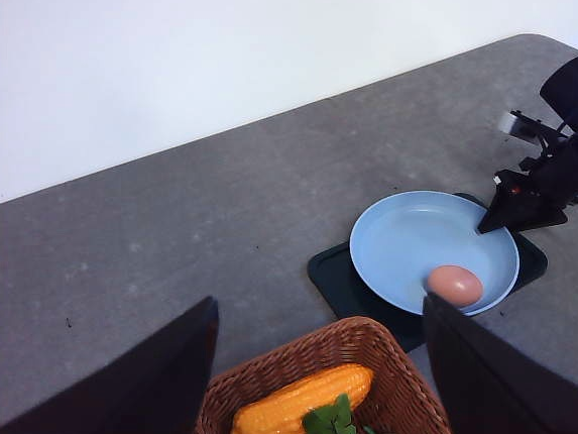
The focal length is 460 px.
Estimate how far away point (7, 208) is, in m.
0.70
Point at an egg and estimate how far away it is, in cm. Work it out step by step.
Location: (457, 285)
Edge pixels: (433, 270), (478, 298)
Span in the image = √((478 - 433)² + (298 - 270)²) = 53 px
Real span ≈ 5.9 cm
Depth = focal length × real span / span in the image = 460 × 5.9 / 53 = 51.2 cm
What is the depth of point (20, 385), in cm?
48.8
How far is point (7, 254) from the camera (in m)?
0.63
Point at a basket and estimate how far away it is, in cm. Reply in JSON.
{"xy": [400, 406], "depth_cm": 42.1}
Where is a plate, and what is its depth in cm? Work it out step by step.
Location: (412, 232)
Edge pixels: (351, 252), (517, 252)
Span in the image = 517 - 351 = 166 px
Real span ≈ 20.6 cm
Depth = focal length × real span / span in the image = 460 × 20.6 / 166 = 57.1 cm
